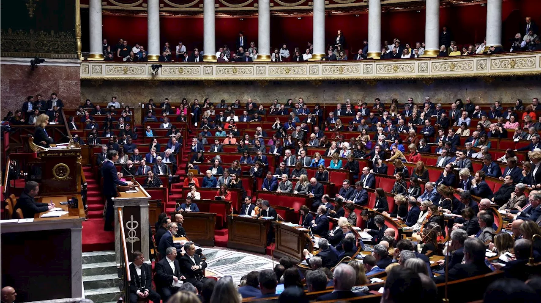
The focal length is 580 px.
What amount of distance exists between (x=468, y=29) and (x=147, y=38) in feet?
42.4

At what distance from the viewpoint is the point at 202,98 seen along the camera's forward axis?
2189 centimetres

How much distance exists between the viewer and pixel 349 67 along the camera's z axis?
65.9ft

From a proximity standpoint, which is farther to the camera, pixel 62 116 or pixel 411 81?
pixel 411 81

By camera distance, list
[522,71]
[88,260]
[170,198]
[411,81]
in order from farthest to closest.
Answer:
[411,81]
[522,71]
[170,198]
[88,260]

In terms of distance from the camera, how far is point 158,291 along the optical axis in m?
7.90

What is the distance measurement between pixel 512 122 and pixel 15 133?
37.5 ft

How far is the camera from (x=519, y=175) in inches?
404

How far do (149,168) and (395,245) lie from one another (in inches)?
309

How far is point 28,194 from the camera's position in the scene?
24.9ft

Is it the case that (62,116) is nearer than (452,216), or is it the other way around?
(452,216)

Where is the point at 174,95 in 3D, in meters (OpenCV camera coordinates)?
(-3.58, -2.07, 21.78)

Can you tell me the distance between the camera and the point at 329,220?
34.5 ft

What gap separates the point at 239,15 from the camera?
2442 cm

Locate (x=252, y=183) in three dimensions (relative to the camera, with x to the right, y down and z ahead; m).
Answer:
(-0.45, 0.77, 14.27)

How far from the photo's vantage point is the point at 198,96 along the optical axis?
2186cm

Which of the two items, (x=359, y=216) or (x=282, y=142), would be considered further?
(x=282, y=142)

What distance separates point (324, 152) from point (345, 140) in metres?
0.90

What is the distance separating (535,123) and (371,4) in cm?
898

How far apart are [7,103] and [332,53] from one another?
35.3 ft

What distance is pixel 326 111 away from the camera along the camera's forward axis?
66.7 ft

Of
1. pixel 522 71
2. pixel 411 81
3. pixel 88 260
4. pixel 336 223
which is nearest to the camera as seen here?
pixel 88 260

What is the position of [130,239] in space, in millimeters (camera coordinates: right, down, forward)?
(-2087, 1306, 8703)
